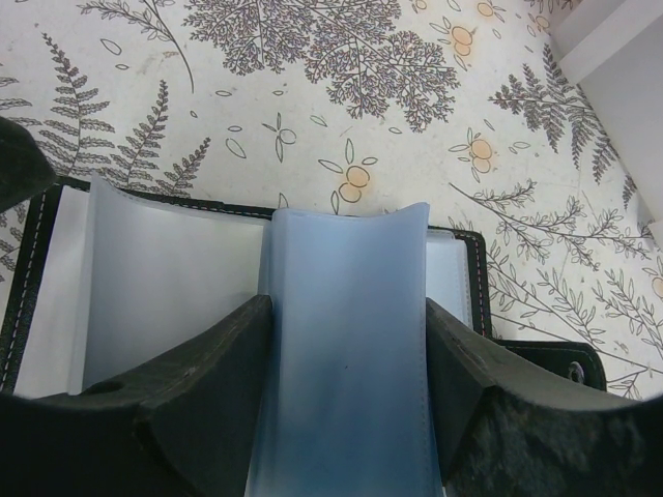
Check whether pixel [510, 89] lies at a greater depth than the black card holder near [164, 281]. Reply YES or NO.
YES
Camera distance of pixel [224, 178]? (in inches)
About 6.5 inches
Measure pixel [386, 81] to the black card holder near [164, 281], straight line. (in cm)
About 12.4 centimetres
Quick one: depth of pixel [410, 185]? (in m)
About 0.183 metres
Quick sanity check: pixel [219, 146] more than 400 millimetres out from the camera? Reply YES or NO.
NO
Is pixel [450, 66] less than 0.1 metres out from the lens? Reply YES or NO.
NO
